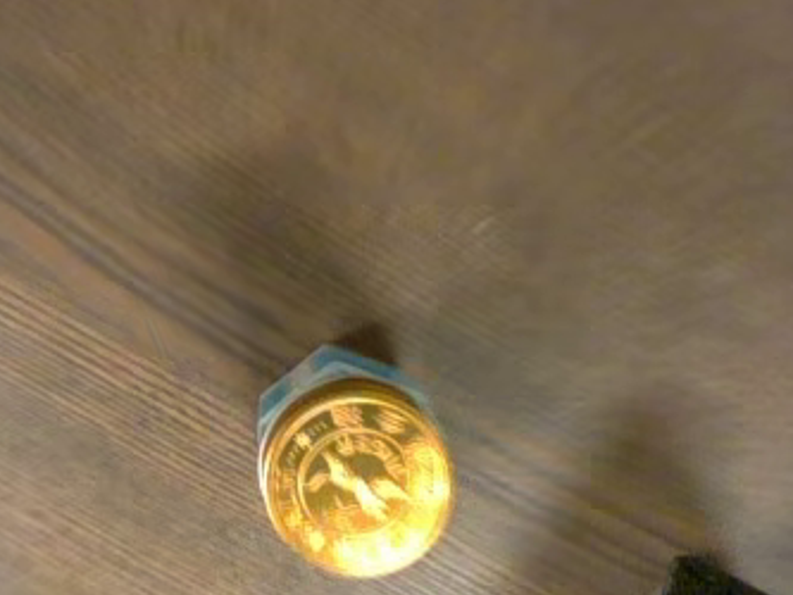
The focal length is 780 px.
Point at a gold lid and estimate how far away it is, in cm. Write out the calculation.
Location: (358, 479)
Edges: (287, 409), (427, 549)
Size in the image = √((427 - 287)² + (549 - 409)²) = 198 px
Physical size ≈ 4.1 cm
Distance = focal length × physical size / size in the image = 780 × 4.1 / 198 = 16.2 cm
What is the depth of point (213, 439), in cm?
20.9
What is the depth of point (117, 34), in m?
0.196
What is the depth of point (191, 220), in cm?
20.2
